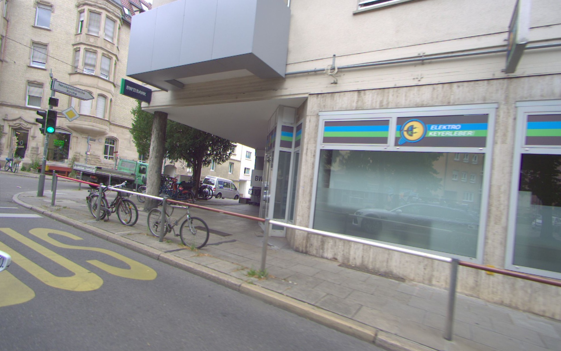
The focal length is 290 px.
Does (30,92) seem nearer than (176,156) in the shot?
No

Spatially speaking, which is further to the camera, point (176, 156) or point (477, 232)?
point (176, 156)

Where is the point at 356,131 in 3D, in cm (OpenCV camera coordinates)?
(158, -105, 604)

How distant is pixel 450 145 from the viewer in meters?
5.18

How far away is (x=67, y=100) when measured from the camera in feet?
83.4

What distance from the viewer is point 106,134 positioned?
27133mm

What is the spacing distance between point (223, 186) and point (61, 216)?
69.4ft

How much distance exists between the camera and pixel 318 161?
21.1 ft

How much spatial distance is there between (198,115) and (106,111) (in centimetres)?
2164

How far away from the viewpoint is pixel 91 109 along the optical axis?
2534 centimetres

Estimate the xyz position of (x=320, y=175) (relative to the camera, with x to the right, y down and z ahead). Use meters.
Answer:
(0.90, -0.19, 6.69)

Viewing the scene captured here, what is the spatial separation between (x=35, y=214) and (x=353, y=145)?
27.7 feet

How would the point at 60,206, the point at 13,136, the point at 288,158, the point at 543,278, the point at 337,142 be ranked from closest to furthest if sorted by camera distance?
the point at 543,278 → the point at 337,142 → the point at 288,158 → the point at 60,206 → the point at 13,136

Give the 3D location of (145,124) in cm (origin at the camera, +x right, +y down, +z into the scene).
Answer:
(-645, -267, 1370)

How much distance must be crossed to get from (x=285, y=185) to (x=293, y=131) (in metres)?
1.38

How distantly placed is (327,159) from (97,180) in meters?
15.6

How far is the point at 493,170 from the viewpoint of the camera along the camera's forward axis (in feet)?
15.8

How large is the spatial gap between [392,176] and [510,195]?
1.99 meters

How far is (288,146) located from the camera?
7.62 m

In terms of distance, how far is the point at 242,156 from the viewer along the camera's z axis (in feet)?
165

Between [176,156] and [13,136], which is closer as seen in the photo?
[176,156]

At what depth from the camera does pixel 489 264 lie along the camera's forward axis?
4.77 metres

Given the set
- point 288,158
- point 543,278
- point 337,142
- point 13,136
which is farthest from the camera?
point 13,136
